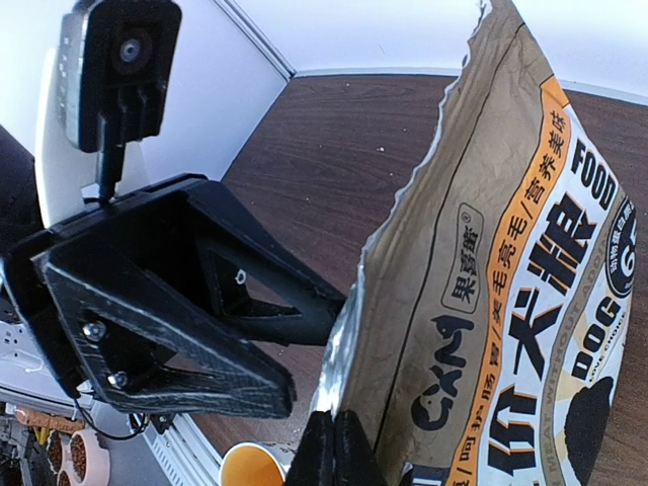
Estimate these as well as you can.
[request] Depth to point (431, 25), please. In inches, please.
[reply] Around 18.2 inches.
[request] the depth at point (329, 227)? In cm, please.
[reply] The camera is 50.3 centimetres from point (329, 227).
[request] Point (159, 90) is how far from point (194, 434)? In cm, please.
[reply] roughly 53.8 centimetres
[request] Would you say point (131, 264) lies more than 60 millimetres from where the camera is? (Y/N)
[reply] Y.
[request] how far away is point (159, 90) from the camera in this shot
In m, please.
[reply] It's roughly 0.099 metres from the lens.
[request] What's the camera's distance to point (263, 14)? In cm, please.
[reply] Estimated at 63.5 centimetres.
